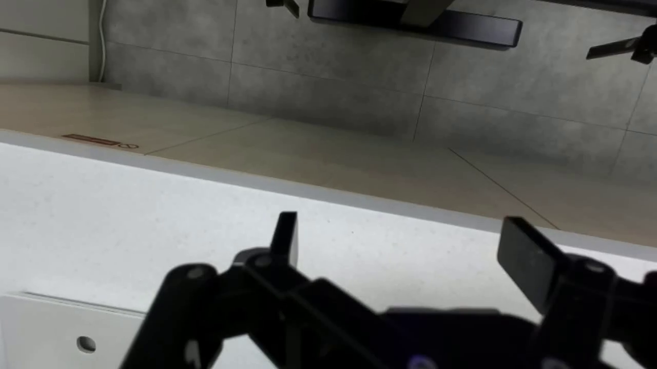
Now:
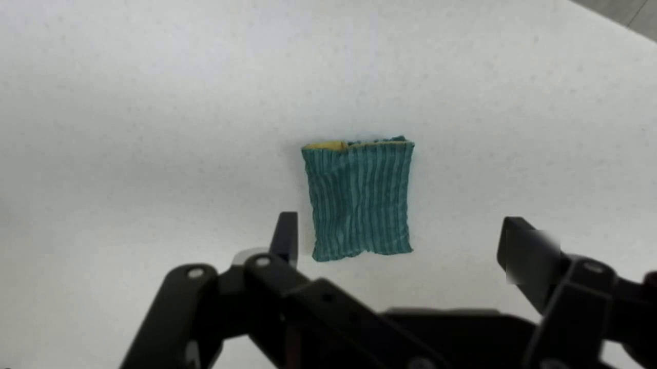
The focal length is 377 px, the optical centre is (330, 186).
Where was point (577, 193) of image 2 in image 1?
out of view
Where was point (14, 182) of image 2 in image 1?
out of view
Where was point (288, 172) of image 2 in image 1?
out of view
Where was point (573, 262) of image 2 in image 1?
on the gripper
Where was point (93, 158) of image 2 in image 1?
out of view
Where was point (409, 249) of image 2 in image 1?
out of view
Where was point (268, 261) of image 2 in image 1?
on the gripper
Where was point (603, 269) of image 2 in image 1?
on the gripper
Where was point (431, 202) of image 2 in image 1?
out of view
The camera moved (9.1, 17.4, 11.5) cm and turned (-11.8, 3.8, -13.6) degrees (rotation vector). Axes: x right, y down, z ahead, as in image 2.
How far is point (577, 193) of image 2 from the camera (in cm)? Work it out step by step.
Match in image 1: out of view, so can't triangulate
Estimated depth ≈ 28.5 cm
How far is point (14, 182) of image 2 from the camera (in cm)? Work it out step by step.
Match in image 1: out of view, so can't triangulate
Estimated depth ≈ 34.2 cm
